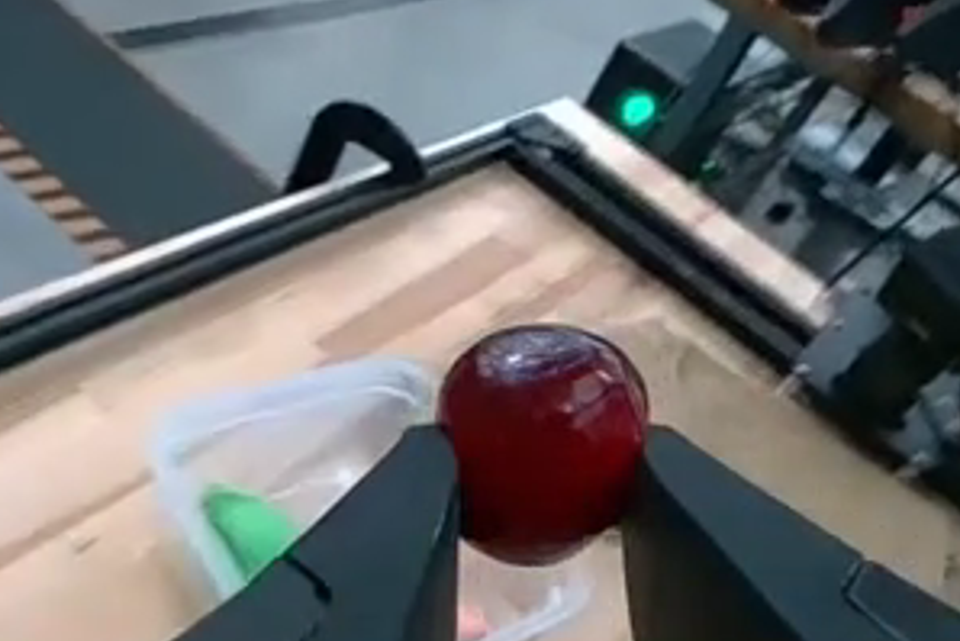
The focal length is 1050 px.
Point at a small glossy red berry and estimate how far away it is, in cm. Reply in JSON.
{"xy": [546, 433], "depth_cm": 9.5}
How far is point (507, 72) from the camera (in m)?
3.192
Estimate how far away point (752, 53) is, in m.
1.932
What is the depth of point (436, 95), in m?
2.900
